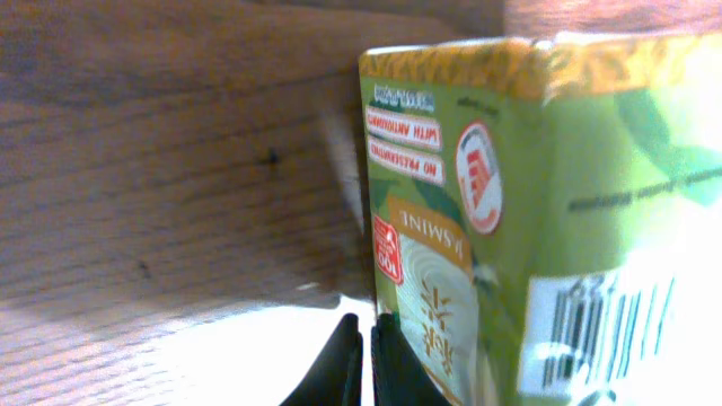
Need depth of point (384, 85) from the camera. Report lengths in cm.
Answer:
Depth: 7.0cm.
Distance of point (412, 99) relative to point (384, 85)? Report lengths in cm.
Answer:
About 1.0cm, straight-line.
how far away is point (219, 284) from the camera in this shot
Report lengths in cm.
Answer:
Maybe 9.0cm.
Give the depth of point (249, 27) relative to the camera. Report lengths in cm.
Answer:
It's 7.2cm away.
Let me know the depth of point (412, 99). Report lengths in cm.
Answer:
About 6.2cm.
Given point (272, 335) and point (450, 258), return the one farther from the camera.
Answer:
It's point (272, 335).
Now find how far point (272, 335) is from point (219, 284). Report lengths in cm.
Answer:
Close to 2.2cm.
